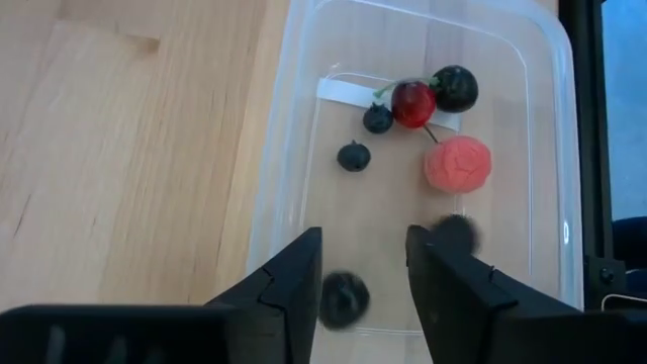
Report fingertip-to-pink berry range. Answer in mm. Roughly is fine.
Answer: approximately 77 millimeters
How far to the left or right of where the gripper is pointing is the red cherry in mm? Roughly is fine.
Answer: right by 32 millimeters
how far is the red cherry in front of gripper along the direction its pointing
Answer in mm. Roughly is fine.
Answer: approximately 67 millimeters
